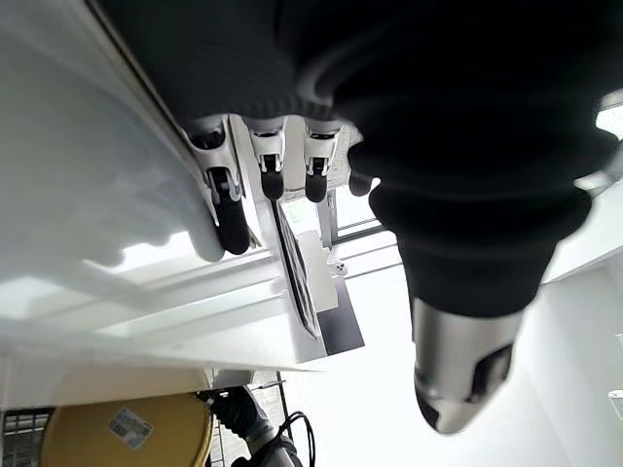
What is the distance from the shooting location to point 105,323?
6.5 centimetres

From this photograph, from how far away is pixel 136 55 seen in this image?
0.219 ft

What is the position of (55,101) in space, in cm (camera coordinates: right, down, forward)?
(-5.5, -3.2, 6.4)

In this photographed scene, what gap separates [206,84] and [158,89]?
0.54 inches

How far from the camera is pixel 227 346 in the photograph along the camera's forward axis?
0.125m

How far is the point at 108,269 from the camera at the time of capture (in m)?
0.069

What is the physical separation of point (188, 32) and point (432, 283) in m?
0.073

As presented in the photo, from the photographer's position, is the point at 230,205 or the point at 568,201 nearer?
the point at 568,201

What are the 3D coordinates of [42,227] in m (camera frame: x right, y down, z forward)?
(-0.048, -0.004, 0.054)

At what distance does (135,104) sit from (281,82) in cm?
5.8

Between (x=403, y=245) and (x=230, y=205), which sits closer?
(x=403, y=245)

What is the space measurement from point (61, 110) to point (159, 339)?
0.057 m

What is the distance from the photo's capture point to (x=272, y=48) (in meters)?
0.061

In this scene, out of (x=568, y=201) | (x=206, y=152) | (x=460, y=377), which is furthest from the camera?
(x=206, y=152)

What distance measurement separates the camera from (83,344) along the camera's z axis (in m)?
0.060

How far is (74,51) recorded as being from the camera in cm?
7.3

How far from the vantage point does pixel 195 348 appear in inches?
3.87

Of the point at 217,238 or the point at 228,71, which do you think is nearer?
the point at 228,71

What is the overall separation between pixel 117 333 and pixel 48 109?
0.160ft

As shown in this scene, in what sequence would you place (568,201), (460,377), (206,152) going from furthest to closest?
(206,152)
(460,377)
(568,201)

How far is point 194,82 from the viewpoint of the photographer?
0.074m

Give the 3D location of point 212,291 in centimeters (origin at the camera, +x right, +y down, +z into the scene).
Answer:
(-4.3, 1.7, 12.7)

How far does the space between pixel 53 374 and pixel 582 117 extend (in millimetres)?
109
